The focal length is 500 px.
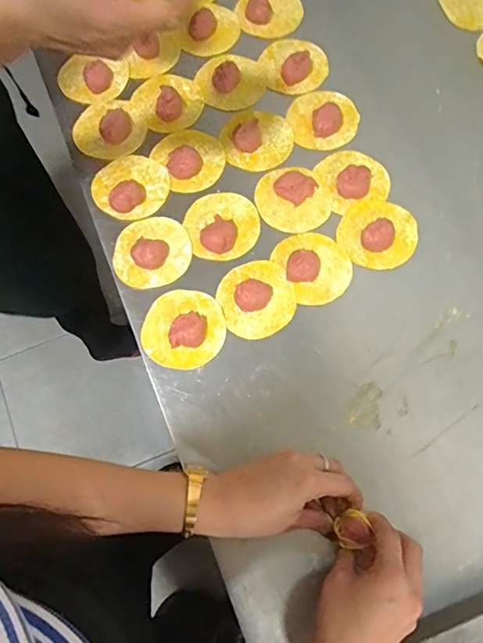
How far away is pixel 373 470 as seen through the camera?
18.86 inches

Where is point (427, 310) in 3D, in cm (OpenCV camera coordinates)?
(19.4, -1.2, 52.5)

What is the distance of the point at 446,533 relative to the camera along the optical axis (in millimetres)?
459

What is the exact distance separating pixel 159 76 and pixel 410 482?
0.533 m

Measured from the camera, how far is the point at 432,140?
0.580 metres

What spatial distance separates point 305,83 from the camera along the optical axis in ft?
1.994

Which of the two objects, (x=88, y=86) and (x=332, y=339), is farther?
(x=88, y=86)

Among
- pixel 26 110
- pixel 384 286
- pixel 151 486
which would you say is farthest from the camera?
pixel 26 110

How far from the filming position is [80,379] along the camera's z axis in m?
1.306

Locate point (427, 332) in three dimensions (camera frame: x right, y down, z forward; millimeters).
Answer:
(191, 12, 517)

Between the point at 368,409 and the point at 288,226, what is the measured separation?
21.4cm

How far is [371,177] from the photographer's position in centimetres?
56.8

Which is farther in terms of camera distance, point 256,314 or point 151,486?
point 256,314

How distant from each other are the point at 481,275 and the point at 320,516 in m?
0.300

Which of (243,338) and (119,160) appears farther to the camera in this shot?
(119,160)

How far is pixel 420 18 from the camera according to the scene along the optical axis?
638mm

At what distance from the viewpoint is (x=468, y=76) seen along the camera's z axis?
0.610 metres

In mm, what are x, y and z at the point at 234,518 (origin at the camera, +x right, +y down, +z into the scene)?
(-5, 156, 396)

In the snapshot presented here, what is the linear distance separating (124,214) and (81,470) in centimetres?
30.5

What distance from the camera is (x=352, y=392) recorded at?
1.627 feet

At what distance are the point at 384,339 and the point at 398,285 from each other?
0.062 meters

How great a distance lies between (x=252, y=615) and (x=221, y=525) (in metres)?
0.111

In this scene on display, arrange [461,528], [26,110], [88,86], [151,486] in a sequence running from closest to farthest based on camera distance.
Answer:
[151,486] → [461,528] → [88,86] → [26,110]
